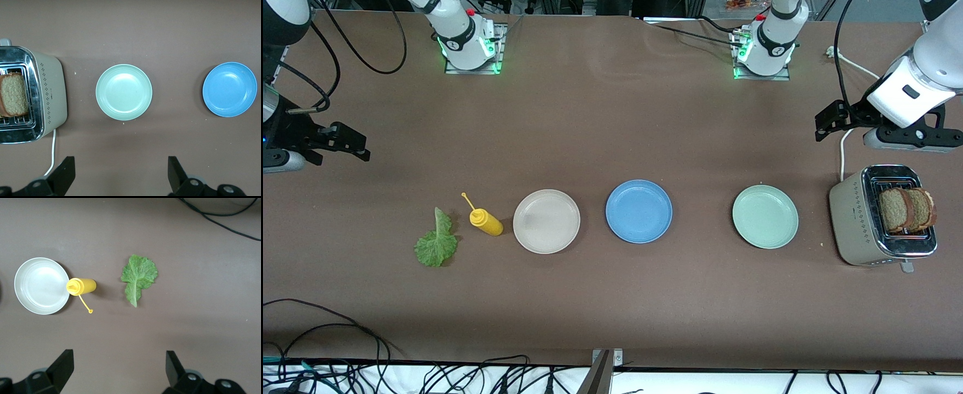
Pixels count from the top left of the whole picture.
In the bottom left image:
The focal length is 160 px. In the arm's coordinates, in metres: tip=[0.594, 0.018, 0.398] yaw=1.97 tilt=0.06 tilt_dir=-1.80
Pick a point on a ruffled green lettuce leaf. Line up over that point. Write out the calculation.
Ruffled green lettuce leaf: pixel (138, 275)
Where the gripper would land: (132, 304)
Error right in the image ≈ 0.023 m
Error up in the image ≈ 0.099 m
Image right, in the arm's axes = (cos(yaw), sin(yaw)) = (cos(1.97), sin(1.97)) = (-0.389, 0.921)
Image up, in the arm's axes = (-sin(yaw), cos(yaw)) = (-0.921, -0.389)
Move = error right · image right + error up · image up = 0.023 · (-0.389, 0.921) + 0.099 · (-0.921, -0.389) = (-0.100, -0.017) m
Target = tip + move = (0.594, 0.018) + (-0.100, -0.017) = (0.494, 0.001) m
Distance to move = √((-0.100)² + (-0.017)²) = 0.101 m
Lined up already (within 0.02 m)? 0.101 ≥ 0.02, so no
